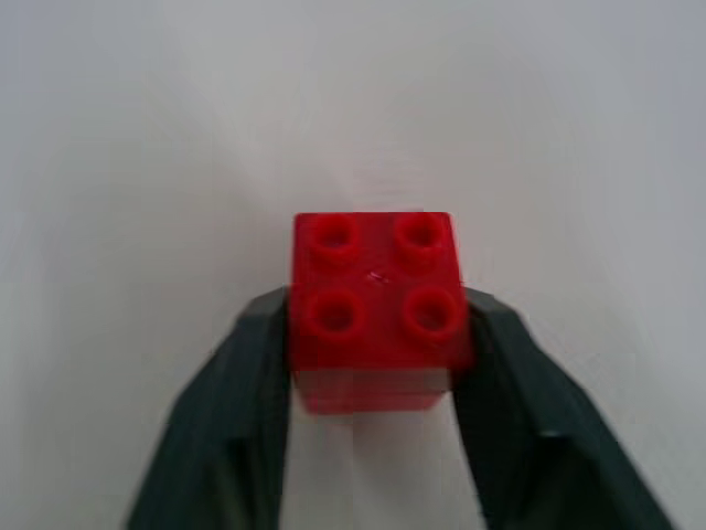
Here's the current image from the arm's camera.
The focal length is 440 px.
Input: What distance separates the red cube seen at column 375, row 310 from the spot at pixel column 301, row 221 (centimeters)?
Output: 2.3 cm
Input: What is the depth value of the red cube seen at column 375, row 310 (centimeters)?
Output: 7.6 cm
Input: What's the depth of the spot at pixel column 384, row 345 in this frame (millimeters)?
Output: 74 mm
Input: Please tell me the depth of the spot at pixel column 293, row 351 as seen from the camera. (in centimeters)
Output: 7.5 cm
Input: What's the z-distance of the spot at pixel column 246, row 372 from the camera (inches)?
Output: 2.5 in
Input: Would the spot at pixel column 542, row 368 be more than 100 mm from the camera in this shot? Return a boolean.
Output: False
